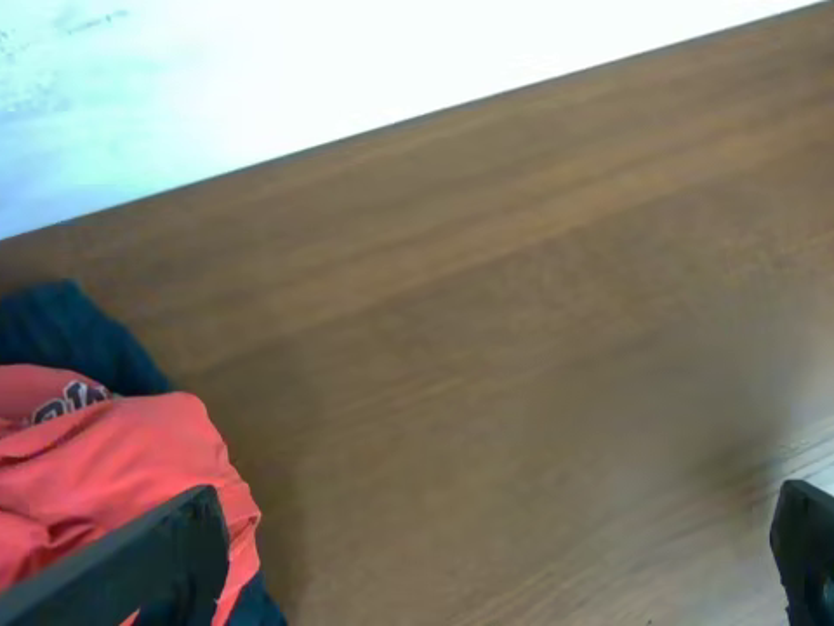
Prompt: How far is the black garment at pixel column 44, row 329 from my fingertips?
Response: Roughly 0.406 m

